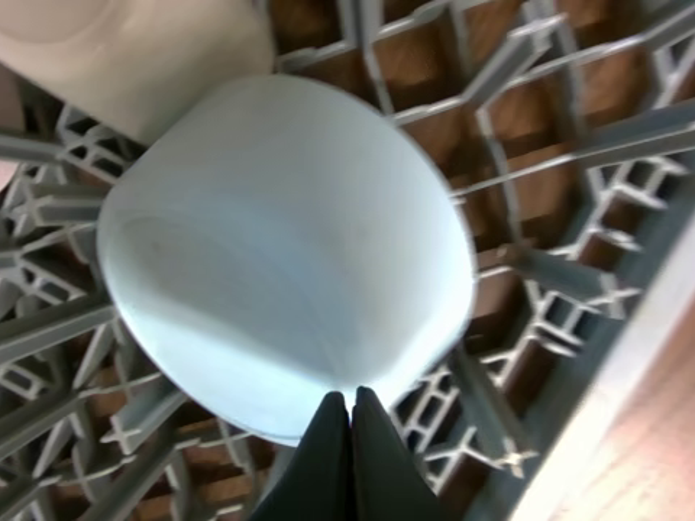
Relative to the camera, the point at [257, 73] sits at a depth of 7 inches.
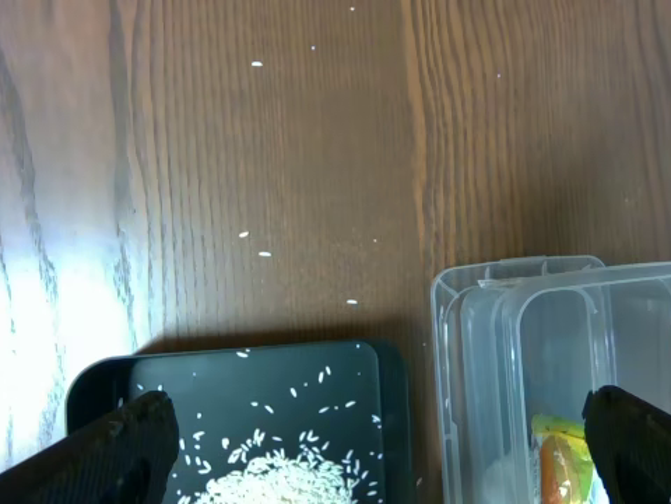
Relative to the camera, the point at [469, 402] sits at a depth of 12 inches.
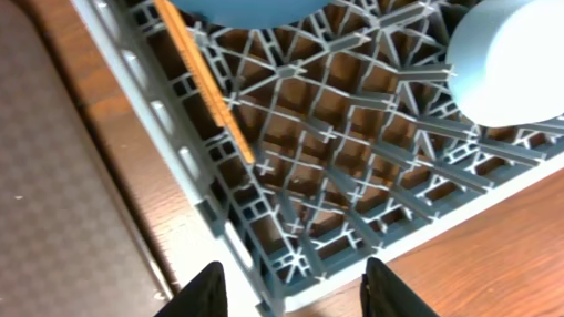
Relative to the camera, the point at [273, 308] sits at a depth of 12 inches.
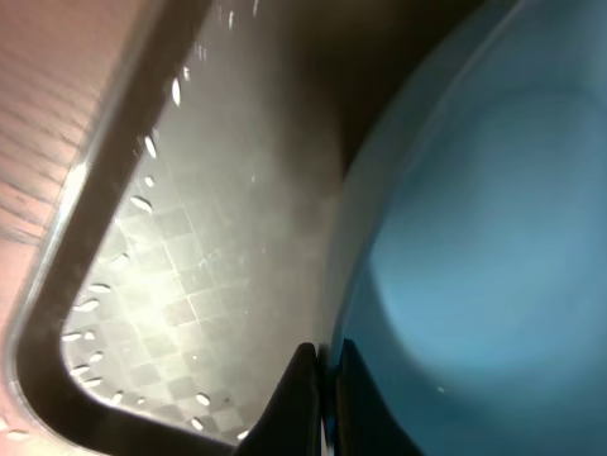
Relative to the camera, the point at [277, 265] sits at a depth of 7 inches.
